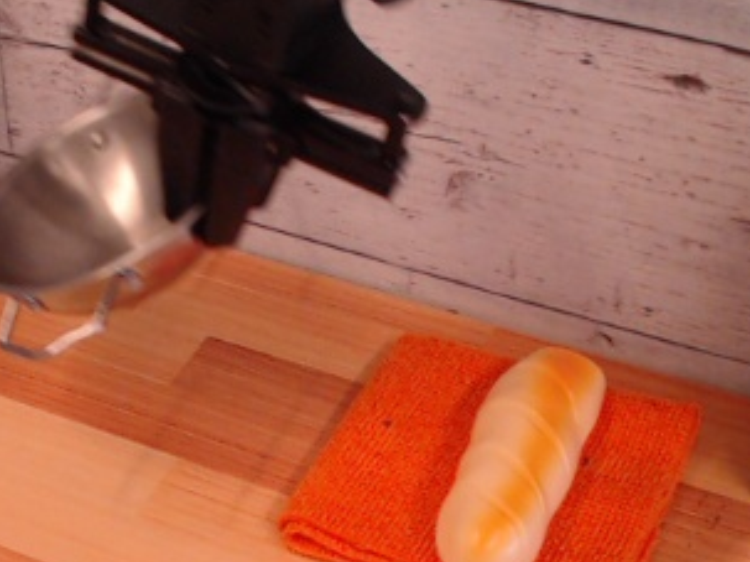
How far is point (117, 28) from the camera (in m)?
0.421
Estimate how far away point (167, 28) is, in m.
0.396
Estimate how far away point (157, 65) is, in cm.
41.4
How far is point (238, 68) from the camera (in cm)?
39.1
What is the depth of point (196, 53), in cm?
39.5
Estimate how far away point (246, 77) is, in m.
0.393
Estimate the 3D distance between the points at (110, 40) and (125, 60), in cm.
0.7
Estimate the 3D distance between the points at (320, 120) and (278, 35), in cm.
3.6
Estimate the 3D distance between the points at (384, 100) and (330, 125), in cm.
2.3
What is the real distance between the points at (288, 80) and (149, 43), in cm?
5.0
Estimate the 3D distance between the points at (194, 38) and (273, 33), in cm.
2.4
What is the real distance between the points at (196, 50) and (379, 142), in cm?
5.4
